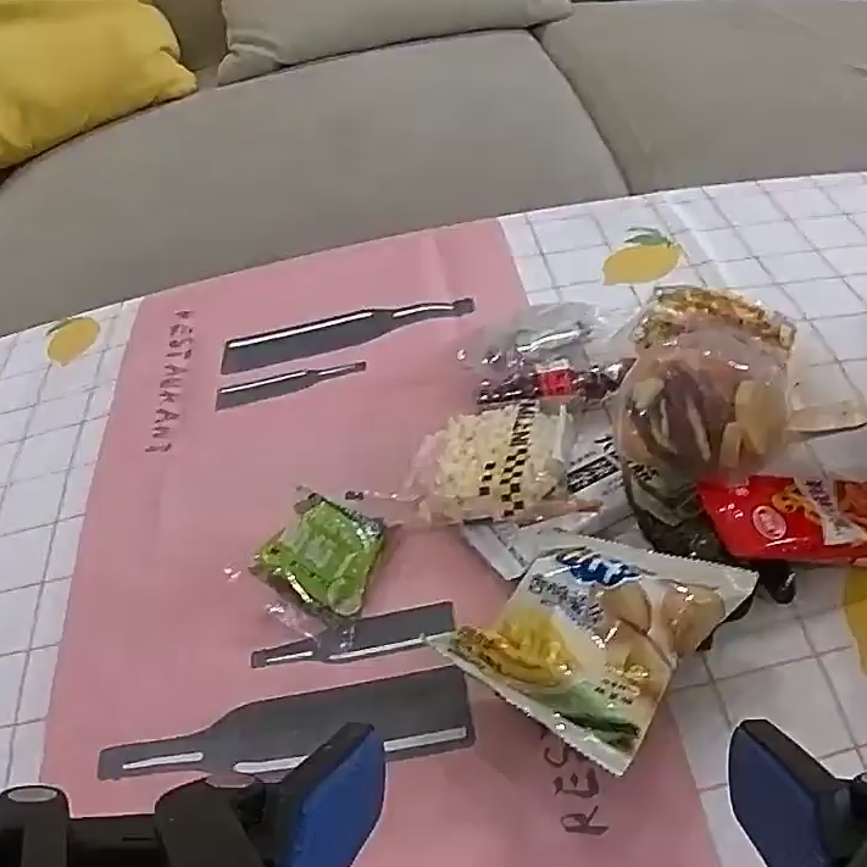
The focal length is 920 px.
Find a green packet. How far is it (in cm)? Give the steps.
Location: (322, 553)
Opposite edges: (278, 534), (373, 579)
Size in pixels = √((373 - 278)² + (579 - 534)²) = 105 px
True size ≈ 5.0 cm
Distance from the camera = focal length × true size / size in pixels = 920 × 5.0 / 105 = 43.8 cm
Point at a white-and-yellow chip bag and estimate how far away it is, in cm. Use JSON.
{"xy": [600, 638], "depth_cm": 35.2}
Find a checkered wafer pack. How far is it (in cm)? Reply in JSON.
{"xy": [496, 467], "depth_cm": 43.8}
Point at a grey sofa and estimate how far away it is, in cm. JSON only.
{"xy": [332, 174], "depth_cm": 75.9}
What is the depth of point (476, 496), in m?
0.427
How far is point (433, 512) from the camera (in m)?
0.448
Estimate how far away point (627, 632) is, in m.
0.350
